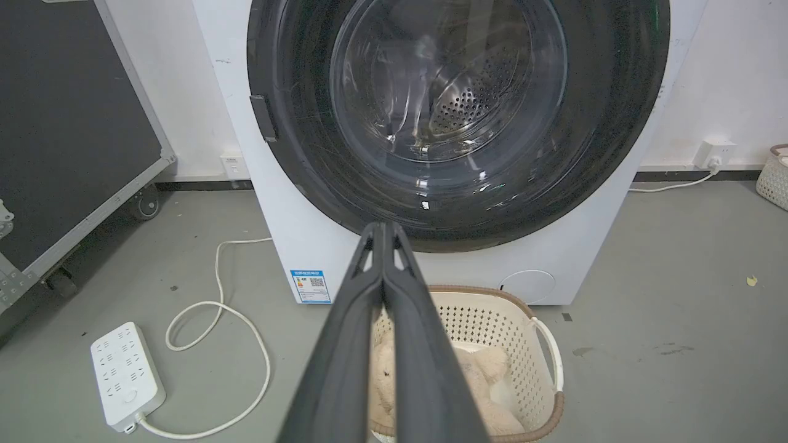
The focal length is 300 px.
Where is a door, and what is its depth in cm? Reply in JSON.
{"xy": [295, 153], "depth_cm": 42.5}
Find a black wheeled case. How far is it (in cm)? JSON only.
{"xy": [68, 123], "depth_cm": 72.5}
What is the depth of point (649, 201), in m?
0.958
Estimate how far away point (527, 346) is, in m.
0.493
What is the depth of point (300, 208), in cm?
51.9
